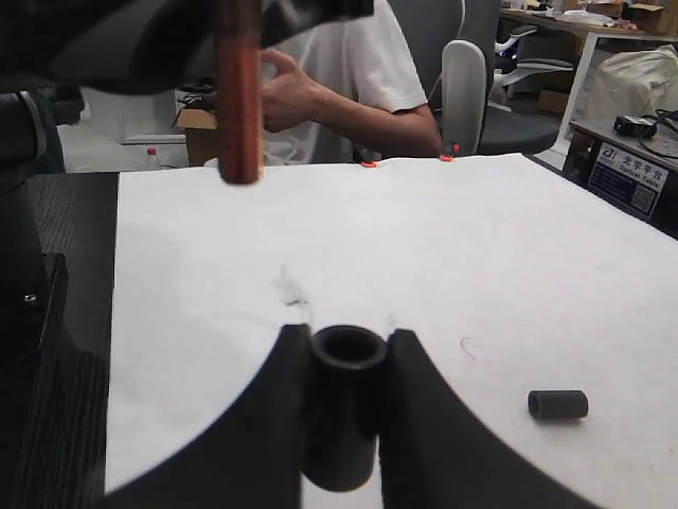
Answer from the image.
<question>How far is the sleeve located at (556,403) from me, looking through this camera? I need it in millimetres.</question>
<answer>Roughly 334 millimeters.</answer>
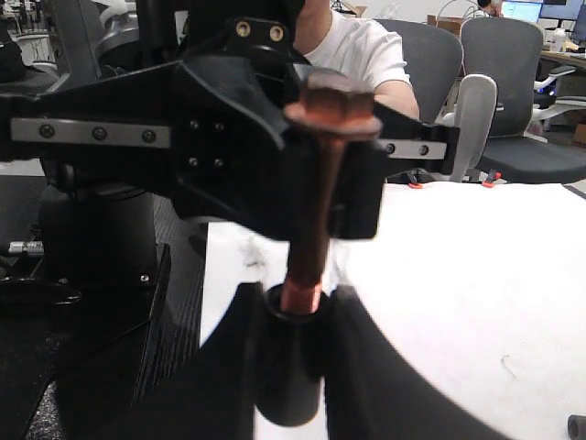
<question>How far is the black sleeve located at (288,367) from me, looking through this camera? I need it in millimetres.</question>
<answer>Roughly 109 millimeters.</answer>
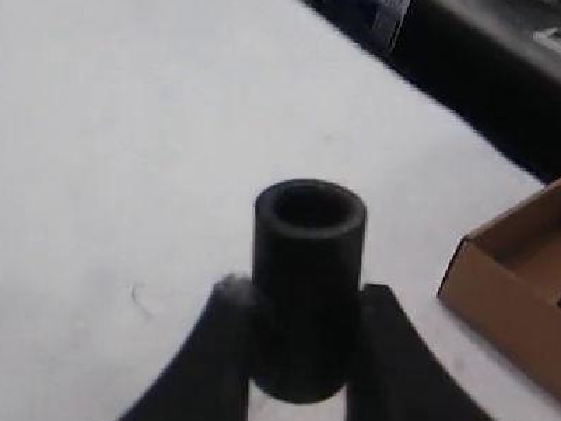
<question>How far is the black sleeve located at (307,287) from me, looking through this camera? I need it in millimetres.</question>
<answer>Roughly 106 millimeters.</answer>
